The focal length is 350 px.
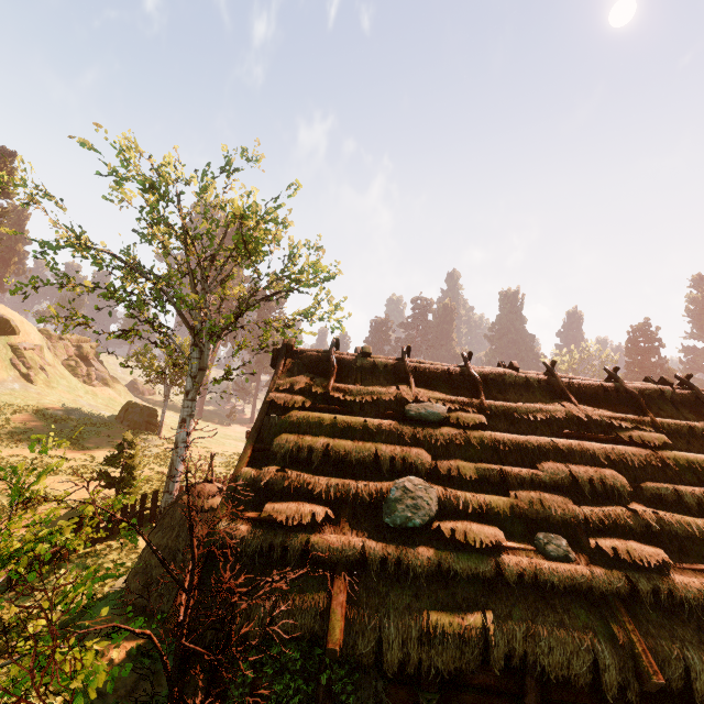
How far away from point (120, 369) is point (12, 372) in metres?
48.2

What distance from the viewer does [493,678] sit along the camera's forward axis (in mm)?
4957

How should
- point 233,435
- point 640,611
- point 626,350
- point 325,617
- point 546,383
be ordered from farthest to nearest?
1. point 626,350
2. point 233,435
3. point 546,383
4. point 640,611
5. point 325,617

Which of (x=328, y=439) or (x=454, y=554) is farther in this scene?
(x=328, y=439)

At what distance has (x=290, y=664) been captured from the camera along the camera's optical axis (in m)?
4.92

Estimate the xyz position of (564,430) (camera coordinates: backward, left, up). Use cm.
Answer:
(-795, -481, -178)

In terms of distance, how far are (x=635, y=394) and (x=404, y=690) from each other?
27.4ft

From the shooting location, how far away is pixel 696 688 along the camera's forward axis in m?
4.58

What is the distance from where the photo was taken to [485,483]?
22.1ft

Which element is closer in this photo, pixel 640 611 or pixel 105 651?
pixel 640 611

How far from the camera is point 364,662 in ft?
15.2

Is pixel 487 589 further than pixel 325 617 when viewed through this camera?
Yes

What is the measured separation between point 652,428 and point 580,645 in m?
5.74

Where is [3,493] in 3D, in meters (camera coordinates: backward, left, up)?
(-16.88, 16.69, -6.78)

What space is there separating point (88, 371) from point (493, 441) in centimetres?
5396

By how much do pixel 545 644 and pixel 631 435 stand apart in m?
5.21

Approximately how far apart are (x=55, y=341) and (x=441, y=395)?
165 feet

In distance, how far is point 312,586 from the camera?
503 centimetres

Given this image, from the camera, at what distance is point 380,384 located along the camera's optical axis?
8.91 m

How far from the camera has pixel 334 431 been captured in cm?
743

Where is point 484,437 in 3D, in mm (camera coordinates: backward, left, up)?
(-7445, -2804, -1803)

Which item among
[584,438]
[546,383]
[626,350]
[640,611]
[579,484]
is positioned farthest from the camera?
[626,350]

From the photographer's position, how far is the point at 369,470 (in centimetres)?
682
